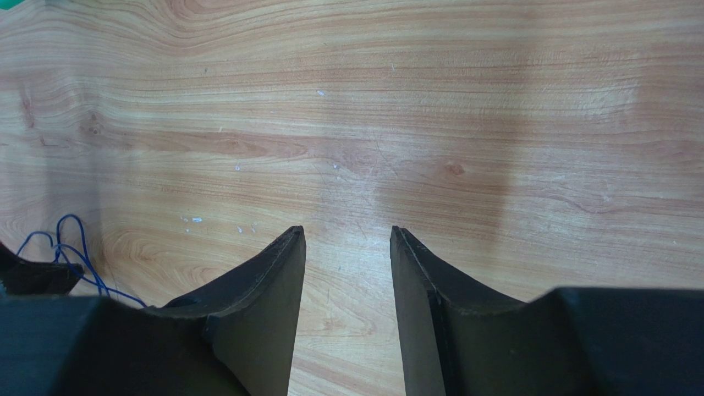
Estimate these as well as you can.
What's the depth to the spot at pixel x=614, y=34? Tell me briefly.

Relative to the camera, the spot at pixel x=614, y=34 sits at a depth of 138 millimeters.

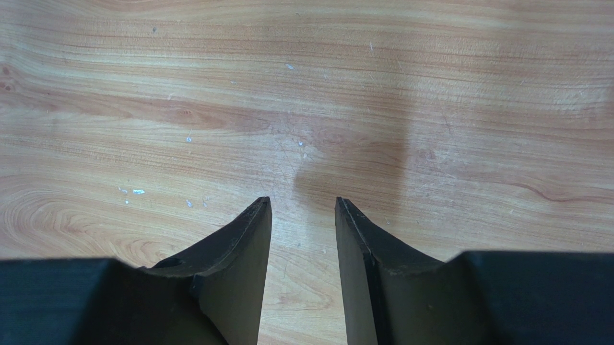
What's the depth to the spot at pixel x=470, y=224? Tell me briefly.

Relative to the camera, the spot at pixel x=470, y=224 sits at a depth of 153 millimeters.

